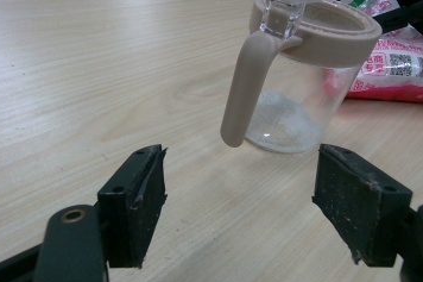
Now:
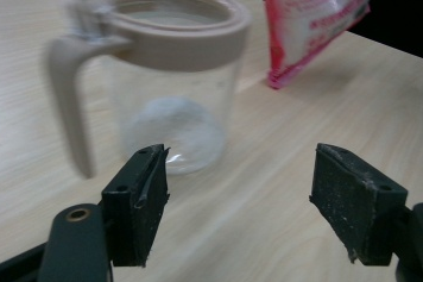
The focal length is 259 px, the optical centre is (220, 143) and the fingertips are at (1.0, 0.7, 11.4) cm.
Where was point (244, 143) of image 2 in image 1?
[335, 133]
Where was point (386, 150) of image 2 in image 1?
out of view
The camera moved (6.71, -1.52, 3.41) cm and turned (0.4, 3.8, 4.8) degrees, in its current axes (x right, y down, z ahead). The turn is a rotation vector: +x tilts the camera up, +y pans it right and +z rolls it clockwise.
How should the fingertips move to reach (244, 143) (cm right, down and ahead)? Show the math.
In image 1: (335, 133)
Lens distortion: small
With the camera's turn undone = (335, 133) rotated by (-0.4, -3.8, -4.8) degrees = (314, 126)
Shift in x = 314 - 244 = 70 px
Pixels from centre = 314 - 220 = 94 px
Depth = (focal length * move right - pixels from centre * move ahead) / shift = (259 * 6.71 - 94 * 3.41) / 70 = (1737.89 - 320.54) / 70 = 1417.35 / 70 = 20.2 cm
Right of the camera = (x - centre x) * depth / focal length = (244 - 220) * 20.2 / 259 = 1.9 cm
Down from the camera = (y - centre y) * depth / focal length = (143 - 143) * 20.2 / 259 = 0.0 cm
Offset = (right, down, depth) - fingertips = (1.9, 0.0, 20.2) - (1.0, 0.7, 11.4) = (0.9, -0.7, 8.8) cm
Would the fingertips close on that exact spot? no
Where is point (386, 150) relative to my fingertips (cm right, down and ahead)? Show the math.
In image 1: out of view, so can't triangulate
Estimated depth: about 21.7 cm
Right of the camera: about 14.1 cm
Down from the camera: about 0.6 cm
Offset = (right, down, depth) - fingertips = (14.1, 0.6, 21.7) - (1.0, 0.7, 11.4) = (13.1, -0.1, 10.3) cm
Would the fingertips close on that exact spot? no
